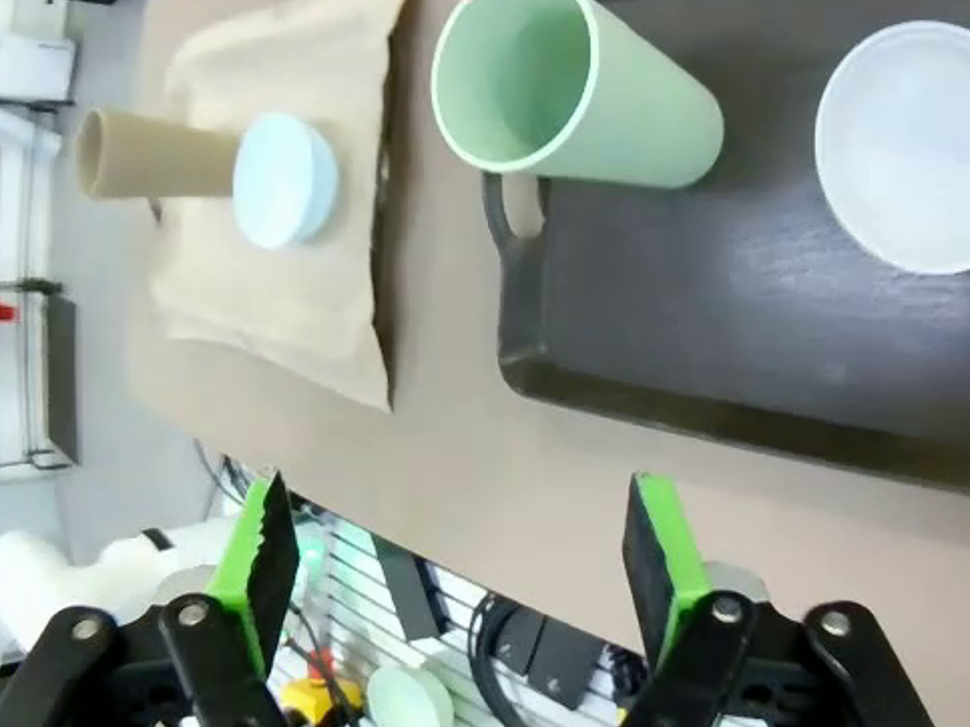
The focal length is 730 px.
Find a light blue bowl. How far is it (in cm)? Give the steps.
Location: (286, 167)
Opposite edges: (286, 115), (286, 246)
Span in pixels = 246 - 115 = 131 px
Real span ≈ 11.0 cm
Depth = focal length · real span / span in pixels = 730 · 11.0 / 131 = 61.3 cm
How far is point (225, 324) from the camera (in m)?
0.720
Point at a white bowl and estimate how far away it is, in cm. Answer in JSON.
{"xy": [932, 151], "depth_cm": 30.4}
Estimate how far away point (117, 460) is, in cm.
326.5
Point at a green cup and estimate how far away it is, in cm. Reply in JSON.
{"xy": [545, 83], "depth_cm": 36.0}
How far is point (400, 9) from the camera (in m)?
0.567
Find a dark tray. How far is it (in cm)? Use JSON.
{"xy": [713, 308], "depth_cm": 40.1}
